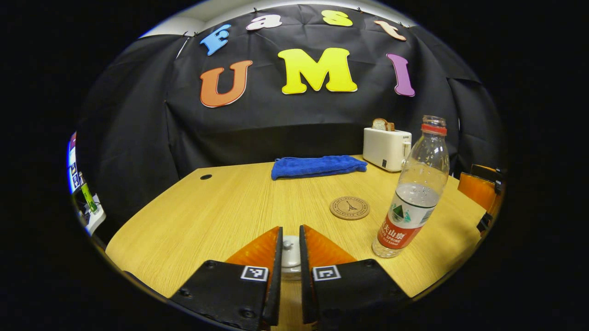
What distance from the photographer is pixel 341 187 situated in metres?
0.387

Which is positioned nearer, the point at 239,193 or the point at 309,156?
the point at 239,193

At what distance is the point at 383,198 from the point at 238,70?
2.790 ft

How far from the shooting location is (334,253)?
0.091 m

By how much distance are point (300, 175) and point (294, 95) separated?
39.4cm

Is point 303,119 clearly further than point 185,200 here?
Yes

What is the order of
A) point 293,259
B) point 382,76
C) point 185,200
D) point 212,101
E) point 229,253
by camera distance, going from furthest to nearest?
point 212,101 > point 382,76 > point 185,200 > point 229,253 > point 293,259

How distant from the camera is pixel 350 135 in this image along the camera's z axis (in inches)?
23.69

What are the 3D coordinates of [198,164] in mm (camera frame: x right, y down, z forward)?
(-530, -28, 705)

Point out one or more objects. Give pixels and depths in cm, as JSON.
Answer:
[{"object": "teapot lid", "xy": [290, 252], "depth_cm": 11.1}, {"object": "table", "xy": [221, 216], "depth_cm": 28.4}]

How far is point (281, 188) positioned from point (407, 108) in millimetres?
728

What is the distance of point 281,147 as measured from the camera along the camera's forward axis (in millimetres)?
648

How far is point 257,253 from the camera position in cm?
9.5

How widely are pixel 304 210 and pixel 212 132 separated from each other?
612 mm

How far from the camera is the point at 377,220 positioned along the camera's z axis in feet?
0.763

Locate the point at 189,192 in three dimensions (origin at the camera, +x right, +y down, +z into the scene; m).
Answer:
(-0.340, 0.091, 0.396)

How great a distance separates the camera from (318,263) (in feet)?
0.261

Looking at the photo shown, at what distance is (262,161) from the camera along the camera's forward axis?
68.1 centimetres
